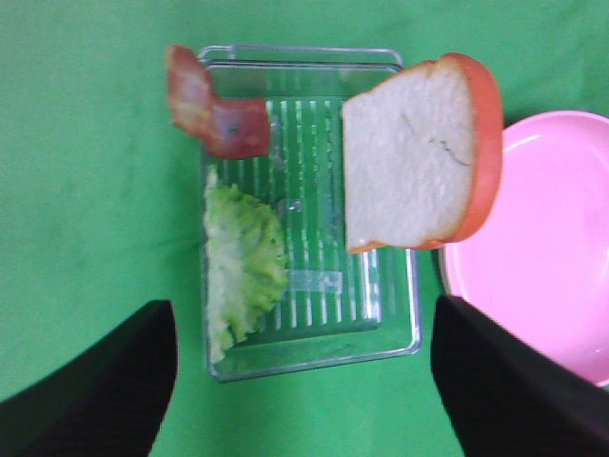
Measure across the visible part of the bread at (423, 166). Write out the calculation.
Physical size ≈ 10.3 cm
Opposite edges: (420, 63), (427, 247)
Size in pixels = √((427 − 420)² + (247 − 63)²) = 184 px
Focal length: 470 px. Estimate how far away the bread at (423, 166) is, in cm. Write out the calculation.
Depth = focal length × physical size / size in pixels = 470 × 10.3 / 184 = 26.3 cm
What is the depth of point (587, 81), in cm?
40.8
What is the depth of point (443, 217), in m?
0.24
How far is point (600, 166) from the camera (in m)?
0.39
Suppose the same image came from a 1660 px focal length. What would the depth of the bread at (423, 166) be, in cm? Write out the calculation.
Depth = focal length × physical size / size in pixels = 1660 × 10.3 / 184 = 92.9 cm
